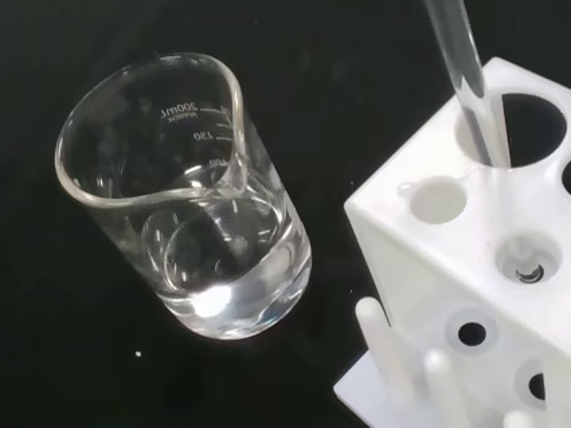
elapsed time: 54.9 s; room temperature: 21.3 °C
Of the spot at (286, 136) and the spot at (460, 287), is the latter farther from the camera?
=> no
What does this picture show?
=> A glass beaker holding some clear liquid sits on a dark surface next to a white plastic test tube rack with a clear glass rod or tube standing in it.
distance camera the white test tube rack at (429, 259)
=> 0.227 meters, roughly.
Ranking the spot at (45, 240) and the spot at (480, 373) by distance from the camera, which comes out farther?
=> That would be the spot at (45, 240).
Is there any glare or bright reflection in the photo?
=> Yes, there is a bright reflection near the bottom of the glass beaker.
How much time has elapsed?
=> The elapsed time is 54.9 s.
